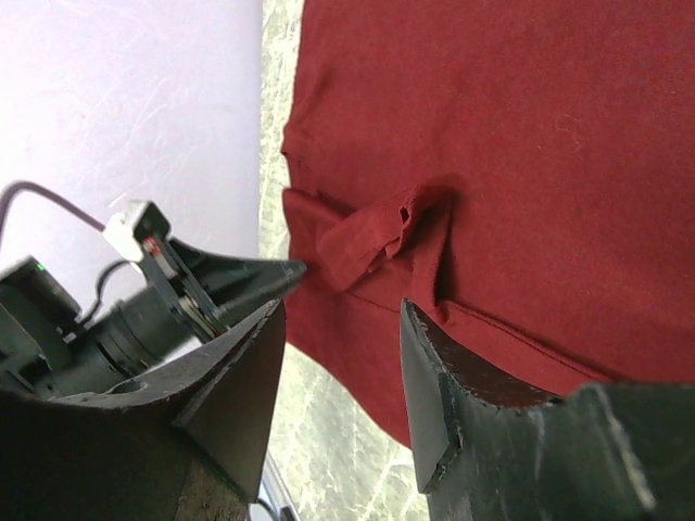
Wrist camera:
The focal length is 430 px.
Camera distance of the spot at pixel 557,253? 0.18 metres.
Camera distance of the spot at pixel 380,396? 0.31 metres.
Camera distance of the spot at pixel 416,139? 0.26 metres.
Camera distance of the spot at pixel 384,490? 0.33 metres.
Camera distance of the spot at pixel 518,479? 0.05 metres.
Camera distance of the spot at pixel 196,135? 0.54 metres.
